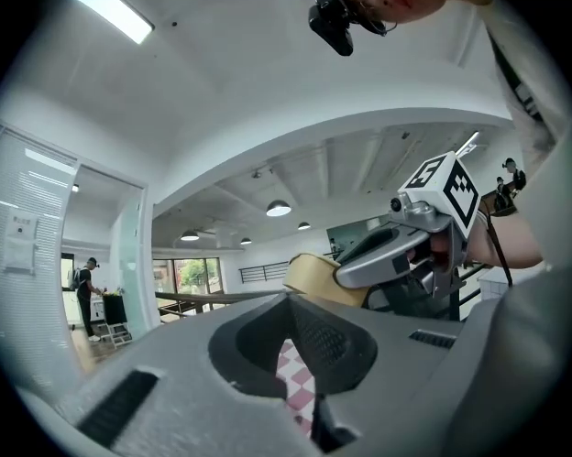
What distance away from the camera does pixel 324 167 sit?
12.618 feet

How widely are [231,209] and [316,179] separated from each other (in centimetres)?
317.5

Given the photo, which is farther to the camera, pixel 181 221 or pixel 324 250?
pixel 324 250

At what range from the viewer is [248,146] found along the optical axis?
1.036m

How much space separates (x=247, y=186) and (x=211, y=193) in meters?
1.043

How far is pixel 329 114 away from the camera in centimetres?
86.6

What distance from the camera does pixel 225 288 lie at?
19.503 ft

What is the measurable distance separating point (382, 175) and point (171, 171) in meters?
6.221

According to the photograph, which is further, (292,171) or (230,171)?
(292,171)

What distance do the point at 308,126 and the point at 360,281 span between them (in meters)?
1.139

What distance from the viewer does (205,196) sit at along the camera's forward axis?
11.882ft

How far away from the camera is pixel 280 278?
637.2cm

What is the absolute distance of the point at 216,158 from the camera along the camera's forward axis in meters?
1.139

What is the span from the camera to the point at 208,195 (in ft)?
11.845

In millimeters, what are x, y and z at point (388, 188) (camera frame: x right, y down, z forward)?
(4864, -1911, 5607)

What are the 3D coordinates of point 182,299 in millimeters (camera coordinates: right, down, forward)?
(-1055, 729, 1144)

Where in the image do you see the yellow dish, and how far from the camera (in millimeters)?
(309,273), 162 millimeters

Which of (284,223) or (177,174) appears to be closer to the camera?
(177,174)
